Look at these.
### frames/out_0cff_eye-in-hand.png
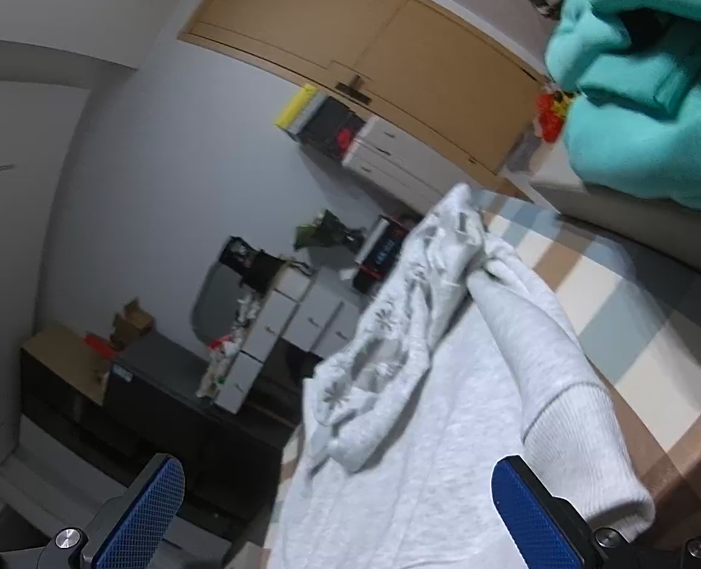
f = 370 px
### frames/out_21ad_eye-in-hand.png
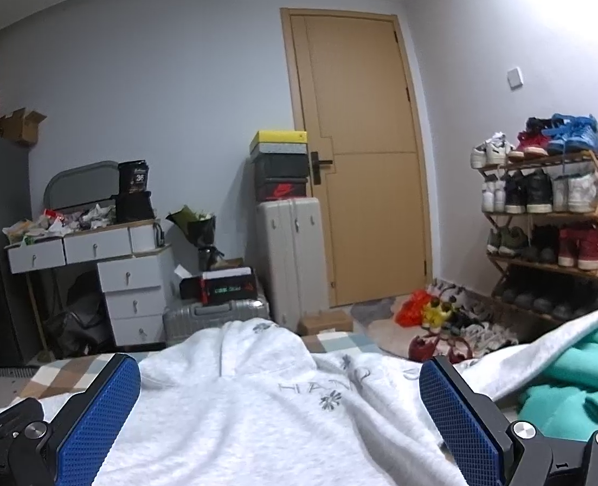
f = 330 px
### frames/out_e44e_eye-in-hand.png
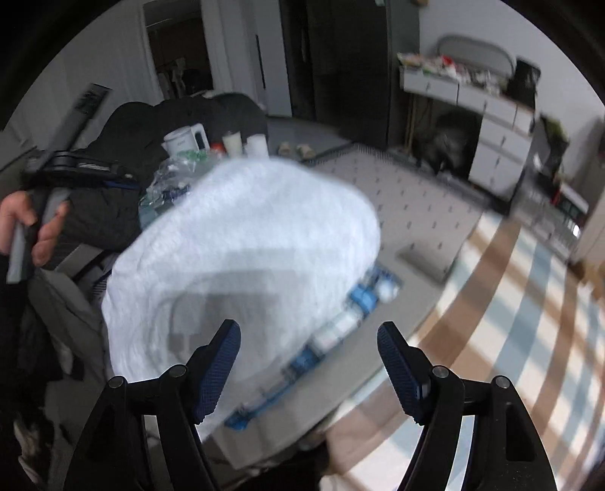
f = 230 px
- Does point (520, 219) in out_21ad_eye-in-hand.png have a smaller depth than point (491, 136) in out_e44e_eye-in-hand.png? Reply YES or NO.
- NO
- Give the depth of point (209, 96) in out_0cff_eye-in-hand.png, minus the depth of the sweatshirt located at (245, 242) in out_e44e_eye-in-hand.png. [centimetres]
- 171 centimeters
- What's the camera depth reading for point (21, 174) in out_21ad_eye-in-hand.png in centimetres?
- 153 centimeters
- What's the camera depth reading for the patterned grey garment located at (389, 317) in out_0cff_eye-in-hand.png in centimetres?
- 56 centimeters
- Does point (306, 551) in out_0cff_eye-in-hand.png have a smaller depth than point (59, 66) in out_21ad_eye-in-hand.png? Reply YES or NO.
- YES
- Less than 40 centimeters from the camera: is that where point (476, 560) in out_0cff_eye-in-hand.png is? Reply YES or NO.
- YES
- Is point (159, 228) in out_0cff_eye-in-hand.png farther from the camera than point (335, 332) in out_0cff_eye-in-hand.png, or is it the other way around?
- point (159, 228) in out_0cff_eye-in-hand.png
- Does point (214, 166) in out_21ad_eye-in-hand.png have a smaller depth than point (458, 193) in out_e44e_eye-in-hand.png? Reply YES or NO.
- NO
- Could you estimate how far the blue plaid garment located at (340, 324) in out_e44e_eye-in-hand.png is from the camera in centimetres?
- 21 centimeters
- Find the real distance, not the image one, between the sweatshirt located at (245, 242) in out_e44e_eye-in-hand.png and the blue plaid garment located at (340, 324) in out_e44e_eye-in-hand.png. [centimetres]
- 11 centimeters
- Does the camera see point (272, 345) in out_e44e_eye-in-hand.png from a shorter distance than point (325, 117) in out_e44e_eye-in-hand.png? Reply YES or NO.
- YES
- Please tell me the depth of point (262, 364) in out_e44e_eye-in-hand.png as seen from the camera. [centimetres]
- 15 centimeters
